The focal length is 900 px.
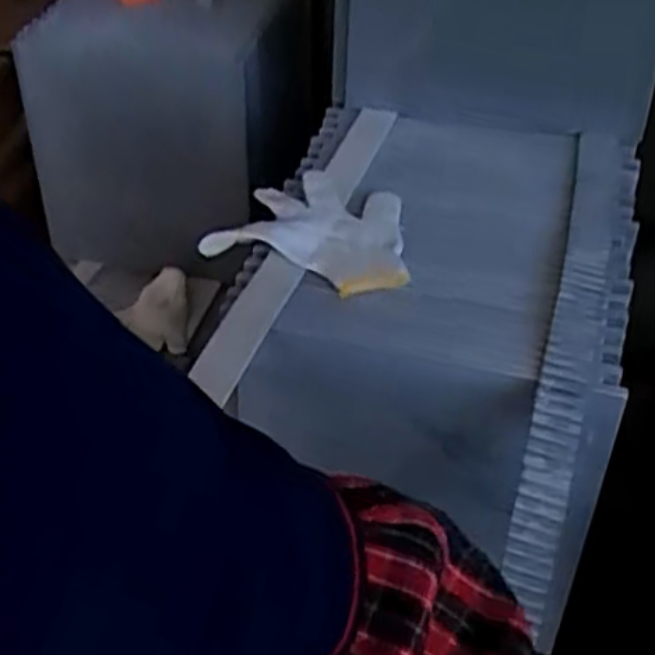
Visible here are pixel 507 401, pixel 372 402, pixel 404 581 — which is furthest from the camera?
pixel 372 402

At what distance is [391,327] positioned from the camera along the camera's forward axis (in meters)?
0.72

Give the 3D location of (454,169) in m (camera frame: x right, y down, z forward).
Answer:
(0.125, -0.155, 0.896)

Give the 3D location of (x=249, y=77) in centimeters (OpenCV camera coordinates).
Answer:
(-10.6, -33.6, 122.5)

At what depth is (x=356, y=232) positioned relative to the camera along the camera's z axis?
0.81 meters

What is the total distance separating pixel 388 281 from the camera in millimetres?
744

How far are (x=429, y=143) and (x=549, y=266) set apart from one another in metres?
0.19

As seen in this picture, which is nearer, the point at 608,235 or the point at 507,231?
the point at 608,235

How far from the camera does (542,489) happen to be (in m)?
0.64

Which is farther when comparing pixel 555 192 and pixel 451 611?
pixel 555 192

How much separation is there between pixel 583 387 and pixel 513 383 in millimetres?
50

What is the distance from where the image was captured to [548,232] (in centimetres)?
83.9

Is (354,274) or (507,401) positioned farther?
(354,274)

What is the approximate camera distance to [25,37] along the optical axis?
1323 mm

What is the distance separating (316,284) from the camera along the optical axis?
77.3 cm

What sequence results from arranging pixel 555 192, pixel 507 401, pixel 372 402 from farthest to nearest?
pixel 555 192
pixel 372 402
pixel 507 401

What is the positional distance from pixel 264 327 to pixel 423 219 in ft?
0.96

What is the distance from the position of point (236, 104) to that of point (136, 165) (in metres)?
0.22

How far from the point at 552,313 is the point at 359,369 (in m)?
0.16

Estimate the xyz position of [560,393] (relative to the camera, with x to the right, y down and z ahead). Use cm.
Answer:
(17.0, 4.8, 65.9)

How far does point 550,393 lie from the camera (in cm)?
65.8

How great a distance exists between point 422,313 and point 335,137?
35.7cm

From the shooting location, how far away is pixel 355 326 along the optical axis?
2.419ft
